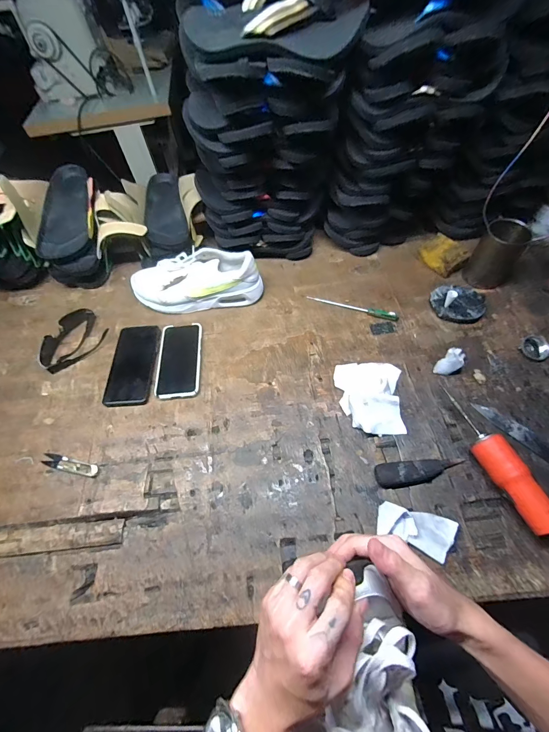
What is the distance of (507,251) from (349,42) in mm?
423

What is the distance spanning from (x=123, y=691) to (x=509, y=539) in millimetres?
1189

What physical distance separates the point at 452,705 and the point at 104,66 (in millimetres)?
1972

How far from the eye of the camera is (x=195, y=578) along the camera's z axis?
1.352 ft

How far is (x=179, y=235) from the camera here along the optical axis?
0.693 metres

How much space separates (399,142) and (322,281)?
272 millimetres

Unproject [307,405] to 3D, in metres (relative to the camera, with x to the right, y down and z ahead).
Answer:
(0.057, 0.067, 0.534)

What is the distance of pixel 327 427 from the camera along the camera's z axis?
512 mm

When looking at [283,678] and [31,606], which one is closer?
[283,678]

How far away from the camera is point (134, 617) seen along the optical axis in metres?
0.394

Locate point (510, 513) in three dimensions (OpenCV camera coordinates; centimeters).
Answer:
(32.0, 20.0, 42.6)

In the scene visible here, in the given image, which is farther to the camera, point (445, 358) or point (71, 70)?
point (71, 70)

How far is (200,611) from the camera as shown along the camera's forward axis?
1.294ft

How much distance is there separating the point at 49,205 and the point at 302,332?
61.7cm

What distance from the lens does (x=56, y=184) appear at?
2.288ft

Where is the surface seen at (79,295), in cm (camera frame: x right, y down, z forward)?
(-44.1, -16.0, 71.1)

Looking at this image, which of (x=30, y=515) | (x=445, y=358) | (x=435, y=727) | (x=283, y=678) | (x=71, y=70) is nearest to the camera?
(x=283, y=678)

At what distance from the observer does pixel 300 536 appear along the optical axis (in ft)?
1.414

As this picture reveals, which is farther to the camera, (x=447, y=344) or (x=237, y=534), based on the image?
(x=447, y=344)

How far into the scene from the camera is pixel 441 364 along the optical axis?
545mm

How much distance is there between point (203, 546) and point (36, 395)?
41.4 centimetres

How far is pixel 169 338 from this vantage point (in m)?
0.611

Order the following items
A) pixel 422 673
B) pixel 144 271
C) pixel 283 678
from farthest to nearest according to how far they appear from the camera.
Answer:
pixel 144 271 > pixel 422 673 > pixel 283 678
